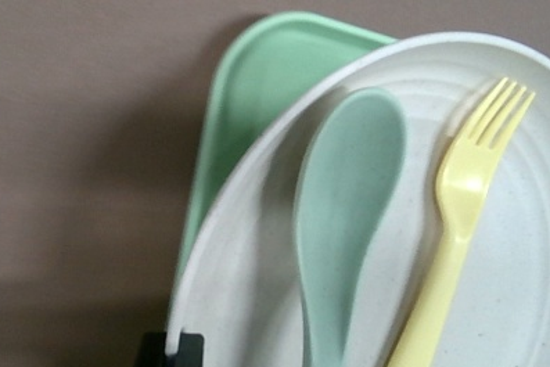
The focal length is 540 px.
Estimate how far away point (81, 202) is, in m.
0.20
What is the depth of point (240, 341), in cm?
19.3
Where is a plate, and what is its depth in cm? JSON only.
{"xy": [532, 302], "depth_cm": 23.6}
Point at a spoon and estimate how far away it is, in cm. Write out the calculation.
Location: (345, 205)
Edge pixels: (303, 360), (373, 89)
Span in pixels = √((373 − 303)² + (360 − 89)²) = 280 px
Physical span ≈ 9.9 cm
Distance = focal length × physical span ÷ span in pixels = 540 × 9.9 ÷ 280 = 19.1 cm
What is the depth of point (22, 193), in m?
0.19
